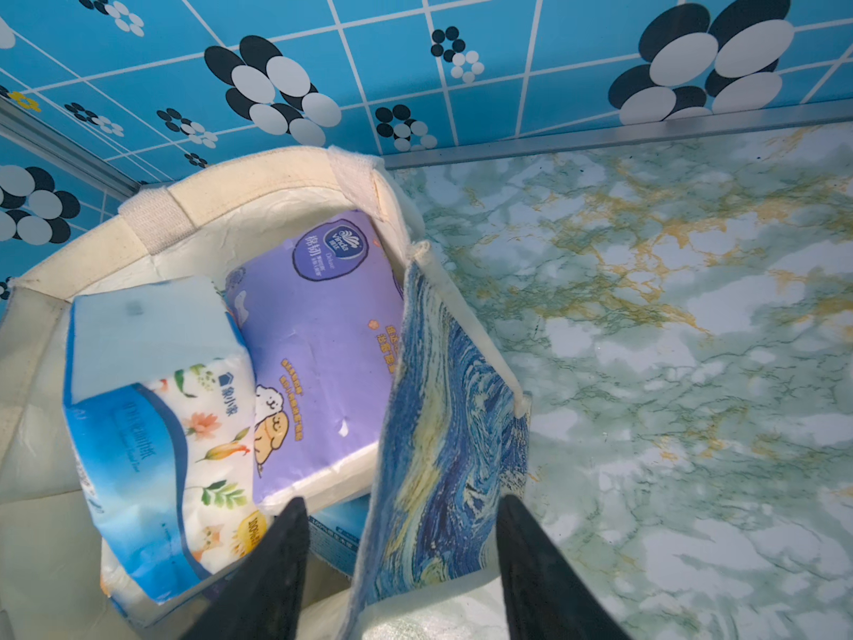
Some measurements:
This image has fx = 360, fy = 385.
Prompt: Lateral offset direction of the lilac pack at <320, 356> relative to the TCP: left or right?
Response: left

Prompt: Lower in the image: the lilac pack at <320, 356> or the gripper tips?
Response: the gripper tips

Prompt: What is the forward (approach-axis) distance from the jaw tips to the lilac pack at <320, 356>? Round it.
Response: ~8 centimetres

